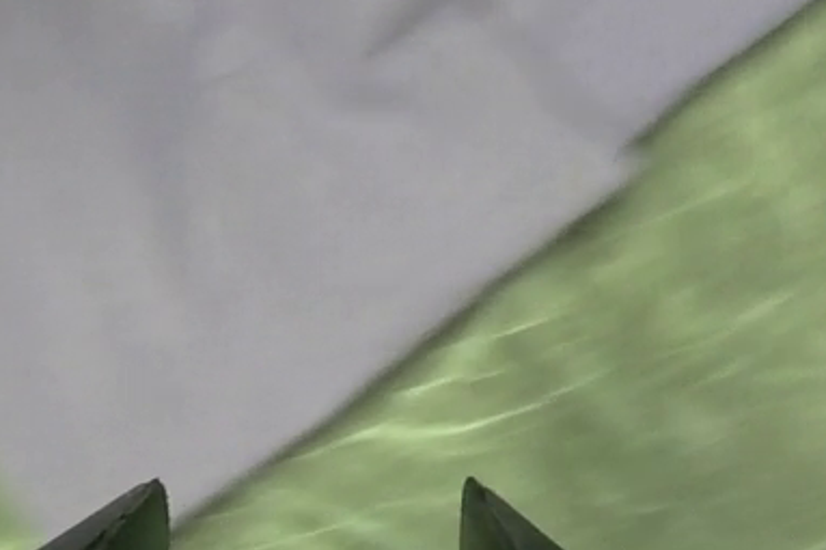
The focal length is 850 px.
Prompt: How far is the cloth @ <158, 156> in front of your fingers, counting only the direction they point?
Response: ~15.1 centimeters

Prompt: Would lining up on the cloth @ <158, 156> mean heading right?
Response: no

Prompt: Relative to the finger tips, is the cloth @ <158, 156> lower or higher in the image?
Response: higher

